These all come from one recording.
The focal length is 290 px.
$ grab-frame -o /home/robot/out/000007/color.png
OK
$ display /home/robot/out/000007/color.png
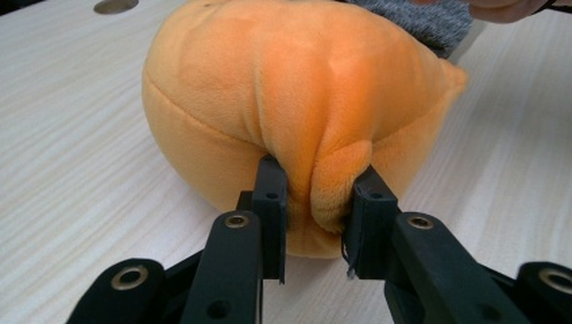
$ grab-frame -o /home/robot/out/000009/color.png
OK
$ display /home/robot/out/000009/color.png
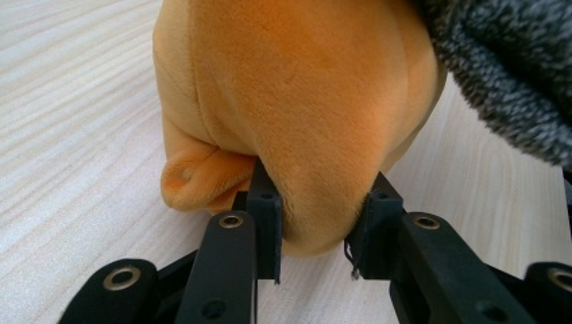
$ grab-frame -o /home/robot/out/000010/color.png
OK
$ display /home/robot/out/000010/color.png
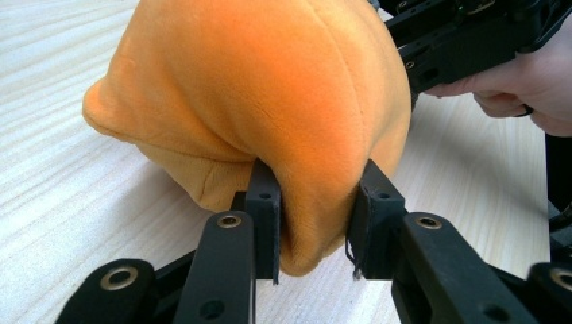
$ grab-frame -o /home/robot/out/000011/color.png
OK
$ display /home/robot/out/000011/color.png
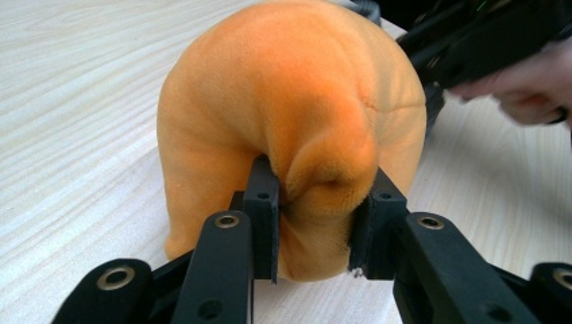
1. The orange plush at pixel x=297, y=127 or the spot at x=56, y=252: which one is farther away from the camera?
The spot at x=56, y=252.
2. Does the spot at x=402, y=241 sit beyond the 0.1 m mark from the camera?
No.
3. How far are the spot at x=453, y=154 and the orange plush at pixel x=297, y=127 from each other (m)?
0.229 m.
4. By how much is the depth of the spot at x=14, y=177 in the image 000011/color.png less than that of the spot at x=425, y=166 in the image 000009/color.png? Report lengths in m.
0.053 m.
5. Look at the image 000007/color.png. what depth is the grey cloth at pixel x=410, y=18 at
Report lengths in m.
0.239 m.
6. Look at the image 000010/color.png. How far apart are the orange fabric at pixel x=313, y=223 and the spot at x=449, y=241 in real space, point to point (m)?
0.034 m.
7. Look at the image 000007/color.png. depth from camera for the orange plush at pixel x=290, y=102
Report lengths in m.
0.078 m.
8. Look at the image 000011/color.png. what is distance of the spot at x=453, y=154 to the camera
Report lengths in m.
0.257 m.
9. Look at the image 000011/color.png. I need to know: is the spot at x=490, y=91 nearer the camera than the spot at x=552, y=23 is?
No.
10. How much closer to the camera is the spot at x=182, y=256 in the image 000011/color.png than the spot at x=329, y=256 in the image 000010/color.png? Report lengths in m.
0.092 m.
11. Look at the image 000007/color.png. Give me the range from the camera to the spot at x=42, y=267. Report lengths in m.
0.145 m.
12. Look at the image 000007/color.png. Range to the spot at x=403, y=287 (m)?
0.071 m.
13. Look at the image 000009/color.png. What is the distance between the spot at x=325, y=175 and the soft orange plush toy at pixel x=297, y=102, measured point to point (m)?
0.021 m.
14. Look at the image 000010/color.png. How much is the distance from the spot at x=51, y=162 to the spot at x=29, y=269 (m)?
0.051 m.
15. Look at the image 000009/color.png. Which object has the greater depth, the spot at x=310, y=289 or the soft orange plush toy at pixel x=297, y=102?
The spot at x=310, y=289.
